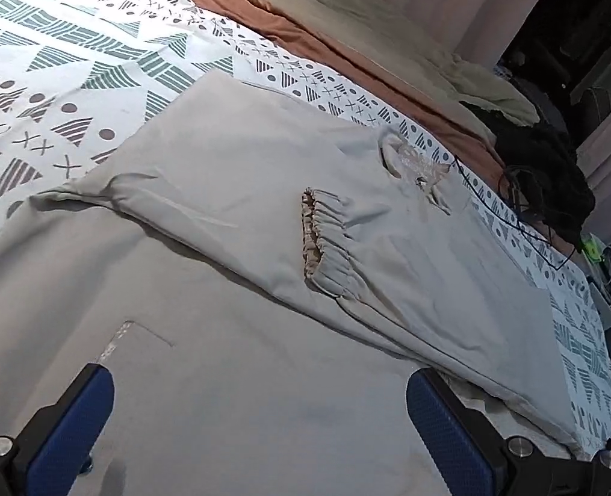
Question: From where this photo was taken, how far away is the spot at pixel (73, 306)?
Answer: Roughly 0.165 m

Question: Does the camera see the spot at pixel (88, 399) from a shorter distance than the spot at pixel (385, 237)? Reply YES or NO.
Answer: YES

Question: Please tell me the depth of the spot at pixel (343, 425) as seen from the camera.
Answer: Roughly 0.211 m

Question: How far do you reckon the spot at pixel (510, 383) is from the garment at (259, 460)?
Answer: Roughly 0.294 m

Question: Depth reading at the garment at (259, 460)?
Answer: Roughly 0.170 m

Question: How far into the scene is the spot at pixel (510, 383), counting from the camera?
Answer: Roughly 0.332 m

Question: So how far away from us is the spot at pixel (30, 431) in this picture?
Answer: Roughly 0.060 m

